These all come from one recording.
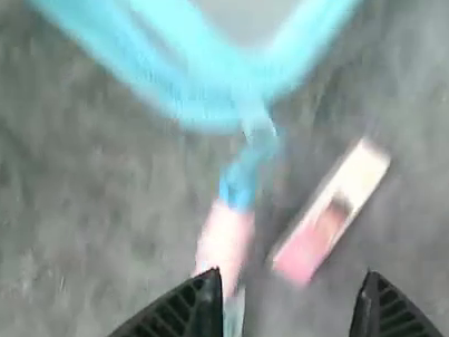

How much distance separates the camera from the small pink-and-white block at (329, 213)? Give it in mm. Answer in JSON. {"result_mm": 193}
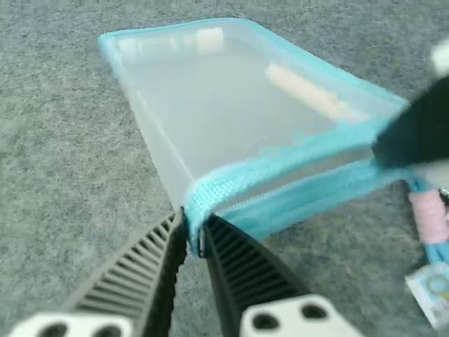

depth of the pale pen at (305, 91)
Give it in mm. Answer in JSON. {"result_mm": 221}
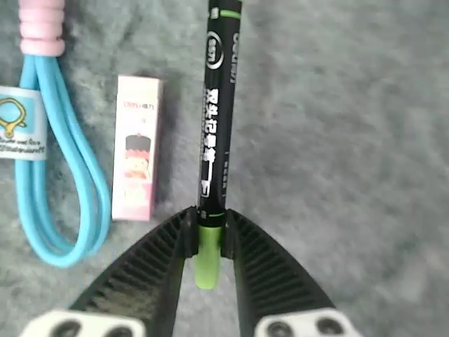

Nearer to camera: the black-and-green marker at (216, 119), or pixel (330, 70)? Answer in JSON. {"result": "black-and-green marker at (216, 119)"}
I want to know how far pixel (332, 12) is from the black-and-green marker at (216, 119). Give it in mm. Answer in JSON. {"result_mm": 68}
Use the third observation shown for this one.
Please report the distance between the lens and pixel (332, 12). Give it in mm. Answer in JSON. {"result_mm": 131}
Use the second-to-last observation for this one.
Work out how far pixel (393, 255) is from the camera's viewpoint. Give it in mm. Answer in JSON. {"result_mm": 177}
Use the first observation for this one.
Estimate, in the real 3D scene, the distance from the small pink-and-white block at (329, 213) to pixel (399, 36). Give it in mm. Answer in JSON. {"result_mm": 80}
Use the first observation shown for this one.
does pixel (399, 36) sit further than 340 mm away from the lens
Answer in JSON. {"result": false}
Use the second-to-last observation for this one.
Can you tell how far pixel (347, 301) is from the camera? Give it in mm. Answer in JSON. {"result_mm": 168}
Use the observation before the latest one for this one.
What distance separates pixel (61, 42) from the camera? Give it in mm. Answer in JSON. {"result_mm": 248}
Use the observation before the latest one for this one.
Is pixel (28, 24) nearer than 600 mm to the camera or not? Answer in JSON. {"result": true}
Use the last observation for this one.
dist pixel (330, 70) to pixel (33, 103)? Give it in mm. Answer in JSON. {"result_mm": 123}
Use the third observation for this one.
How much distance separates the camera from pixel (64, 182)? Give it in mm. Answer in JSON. {"result_mm": 144}
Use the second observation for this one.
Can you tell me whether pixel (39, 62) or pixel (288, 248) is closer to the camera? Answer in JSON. {"result": "pixel (288, 248)"}
